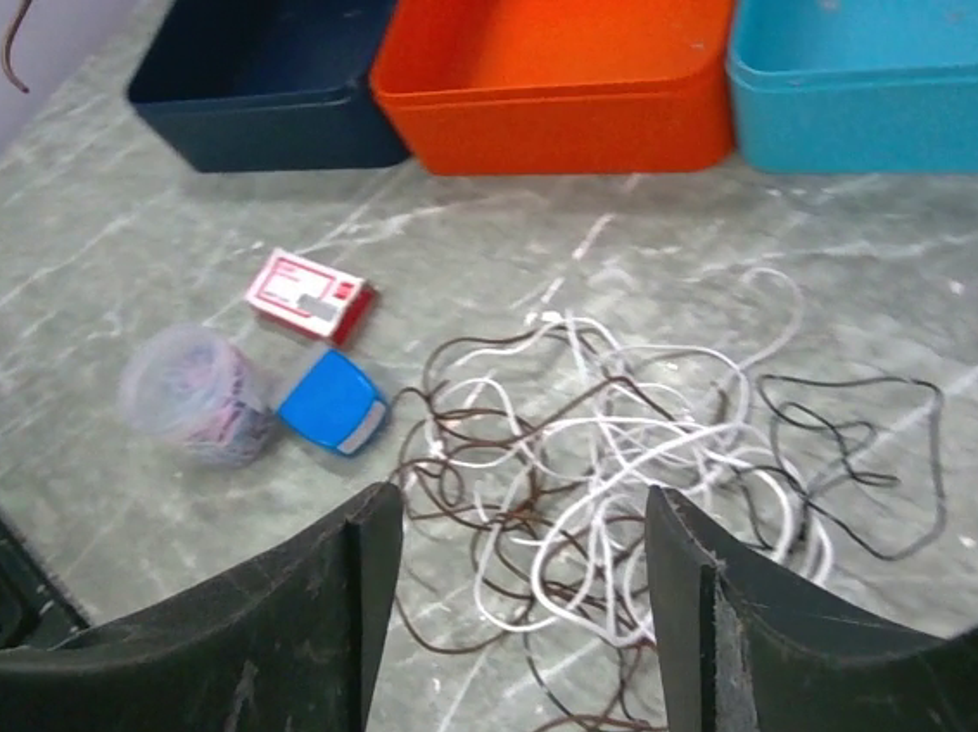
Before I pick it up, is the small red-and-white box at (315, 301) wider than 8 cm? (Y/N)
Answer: N.
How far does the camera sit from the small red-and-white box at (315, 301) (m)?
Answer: I'd estimate 0.398 m.
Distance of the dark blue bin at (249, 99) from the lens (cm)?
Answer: The depth is 41.4 cm.
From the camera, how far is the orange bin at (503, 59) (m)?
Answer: Its depth is about 0.451 m.
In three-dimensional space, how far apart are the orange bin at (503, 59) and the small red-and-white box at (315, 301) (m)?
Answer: Estimated: 0.189 m.
